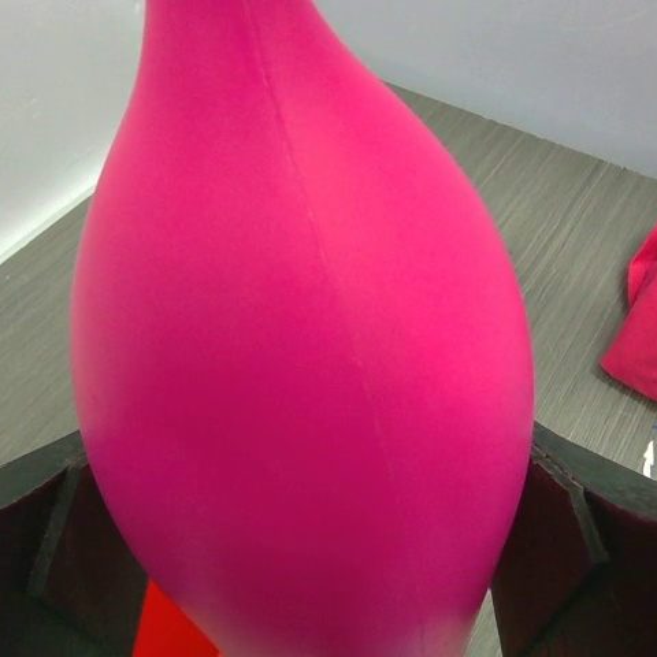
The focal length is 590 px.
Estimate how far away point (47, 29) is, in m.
0.52
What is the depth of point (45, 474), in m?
0.09
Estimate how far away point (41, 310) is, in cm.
51.7
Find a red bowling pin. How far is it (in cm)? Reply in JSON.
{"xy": [301, 338], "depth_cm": 6.6}
